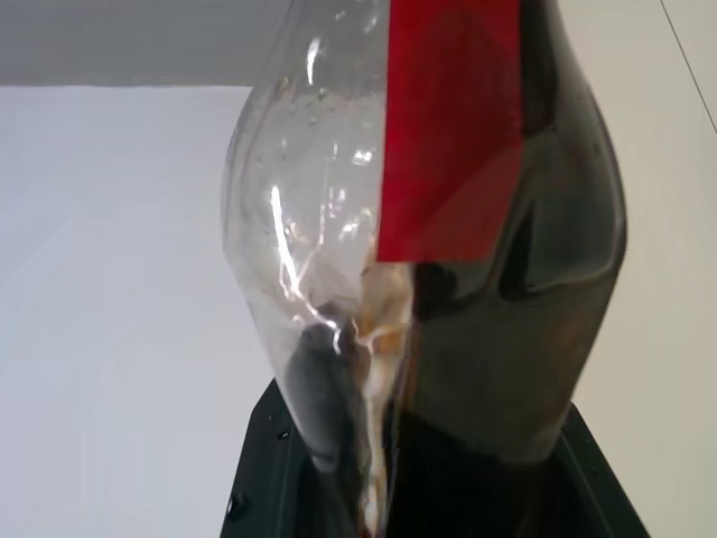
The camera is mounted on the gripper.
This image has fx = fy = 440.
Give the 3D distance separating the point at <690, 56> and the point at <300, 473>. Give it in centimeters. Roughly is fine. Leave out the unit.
42
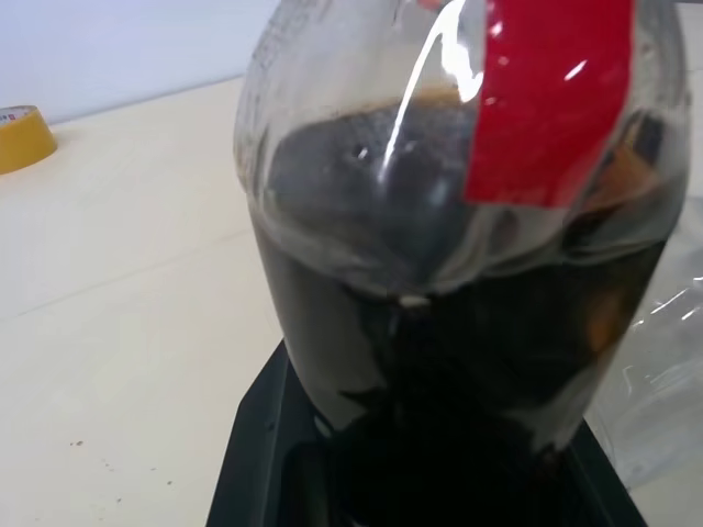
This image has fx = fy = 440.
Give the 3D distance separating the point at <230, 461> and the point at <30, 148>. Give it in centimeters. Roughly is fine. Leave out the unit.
48
